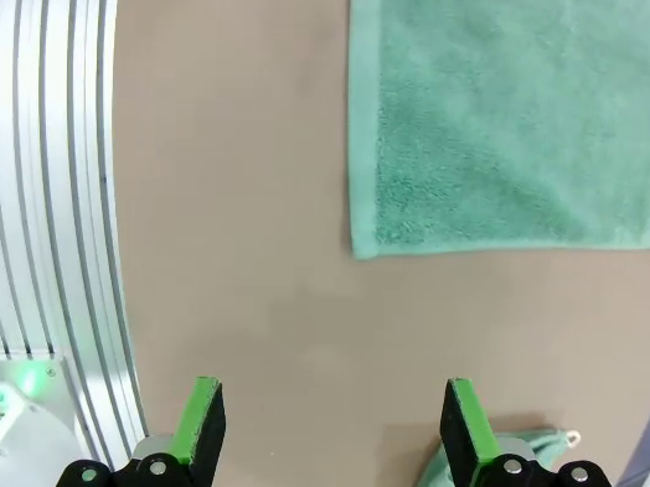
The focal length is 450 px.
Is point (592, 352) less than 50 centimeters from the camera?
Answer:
yes
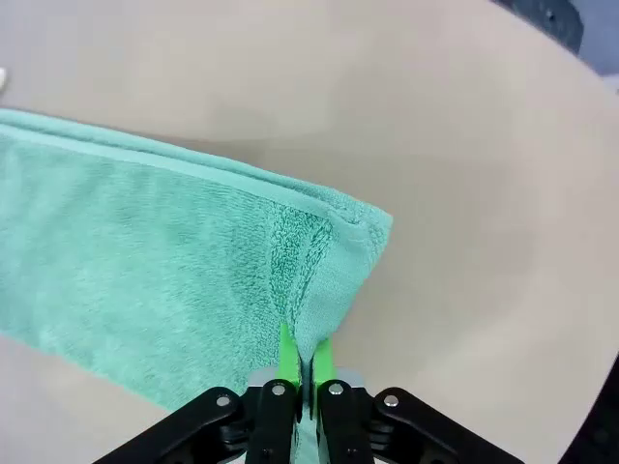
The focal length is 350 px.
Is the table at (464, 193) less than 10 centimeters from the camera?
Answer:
no
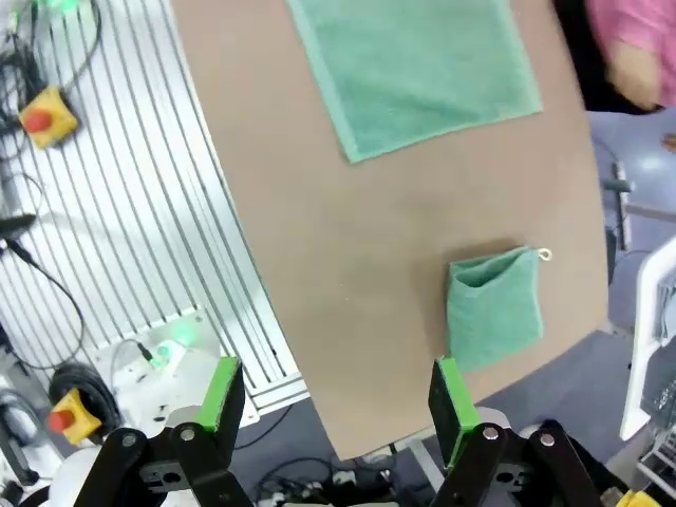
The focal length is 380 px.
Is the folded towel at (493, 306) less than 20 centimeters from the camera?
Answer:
no
